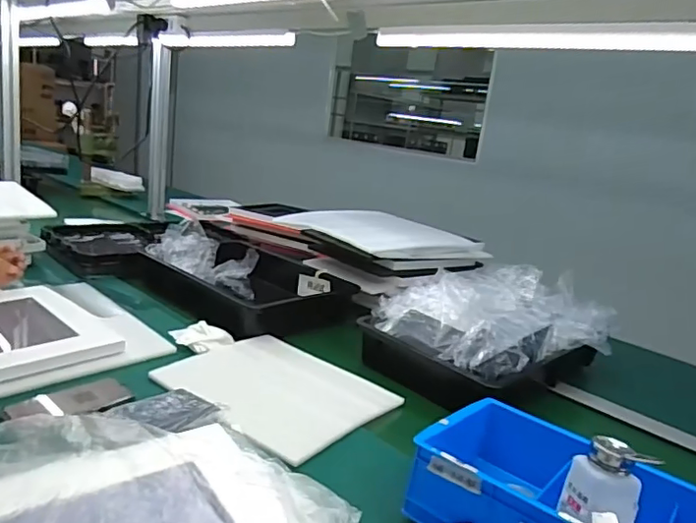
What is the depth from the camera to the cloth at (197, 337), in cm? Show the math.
Edges: (168, 332), (234, 342)
Physical span across the view ≈ 11.3 cm
Apparent span = sqrt((234 - 168)^2 + (342 - 332)^2) = 67 px
Focal length ≈ 550 px
Depth = focal length * physical span / apparent span = 550 * 11.3 / 67 = 92.8 cm
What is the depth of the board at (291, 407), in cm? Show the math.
Edges: (149, 372), (402, 403)
Physical span across the view ≈ 38.0 cm
Apparent span = sqrt((402 - 149)^2 + (403 - 372)^2) = 255 px
Depth = focal length * physical span / apparent span = 550 * 38.0 / 255 = 82.0 cm
